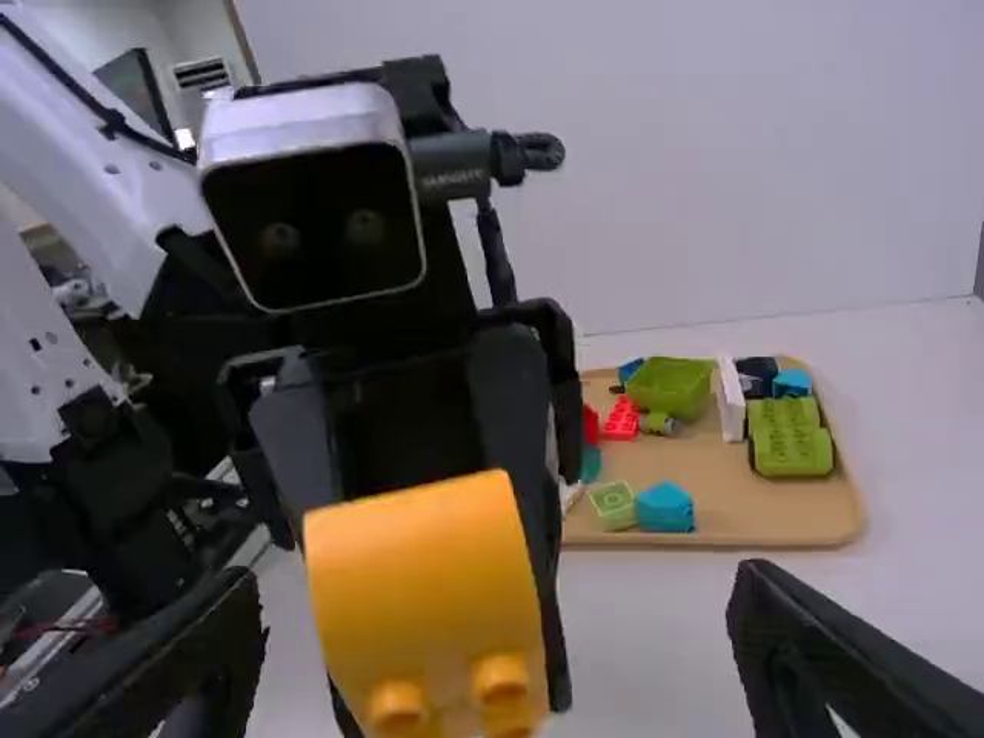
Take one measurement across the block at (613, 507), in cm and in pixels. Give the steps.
True size ≈ 3.7 cm
Edge pixels: (606, 484), (621, 529)
Size in pixels = √((621 - 606)² + (529 - 484)²) = 47 px
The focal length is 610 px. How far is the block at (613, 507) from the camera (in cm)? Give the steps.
Distance = focal length × true size / size in pixels = 610 × 3.7 / 47 = 48.0 cm
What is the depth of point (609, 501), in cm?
46.9
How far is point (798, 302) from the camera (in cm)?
71.4
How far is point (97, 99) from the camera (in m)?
0.263
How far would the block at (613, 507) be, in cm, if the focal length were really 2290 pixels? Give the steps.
Distance = focal length × true size / size in pixels = 2290 × 3.7 / 47 = 180.3 cm
